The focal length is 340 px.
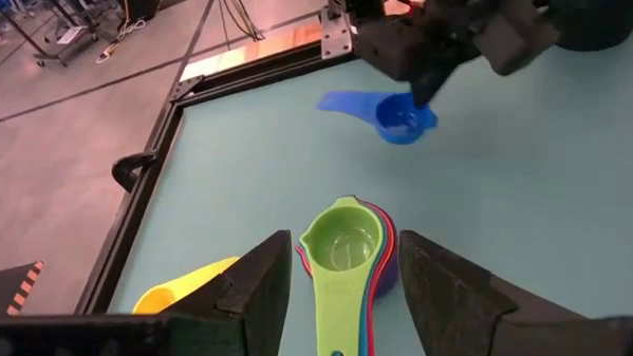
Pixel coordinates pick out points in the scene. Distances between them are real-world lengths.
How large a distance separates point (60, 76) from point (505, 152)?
4791 millimetres

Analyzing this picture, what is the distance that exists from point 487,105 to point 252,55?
44.7cm

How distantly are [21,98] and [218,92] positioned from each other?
4.486 metres

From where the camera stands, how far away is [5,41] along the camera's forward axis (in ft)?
16.378

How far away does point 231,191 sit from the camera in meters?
0.455

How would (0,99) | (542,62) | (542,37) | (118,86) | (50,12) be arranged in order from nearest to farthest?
(542,37)
(542,62)
(118,86)
(0,99)
(50,12)

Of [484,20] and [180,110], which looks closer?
[484,20]

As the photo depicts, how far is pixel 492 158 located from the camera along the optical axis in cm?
36.0

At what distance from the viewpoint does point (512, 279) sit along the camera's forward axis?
0.282 metres

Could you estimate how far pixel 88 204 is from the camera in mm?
2167

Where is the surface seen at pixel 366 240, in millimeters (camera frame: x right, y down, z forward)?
(43, 54, 296)

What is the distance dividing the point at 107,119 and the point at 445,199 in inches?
123.64

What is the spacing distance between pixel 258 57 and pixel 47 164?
286.8 centimetres

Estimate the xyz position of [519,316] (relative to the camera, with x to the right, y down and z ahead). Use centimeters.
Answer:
(3.4, 2.3, 5.6)

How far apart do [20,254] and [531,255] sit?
2.711 m

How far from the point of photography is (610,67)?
1.277ft

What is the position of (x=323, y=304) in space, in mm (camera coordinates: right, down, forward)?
(5, 94, 253)

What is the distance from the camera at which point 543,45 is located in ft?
0.796

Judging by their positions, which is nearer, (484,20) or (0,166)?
(484,20)

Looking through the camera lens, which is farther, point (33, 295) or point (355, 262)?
point (33, 295)

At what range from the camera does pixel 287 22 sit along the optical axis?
2851mm

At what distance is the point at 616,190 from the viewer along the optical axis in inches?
11.84

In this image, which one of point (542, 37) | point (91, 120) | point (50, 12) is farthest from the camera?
point (50, 12)
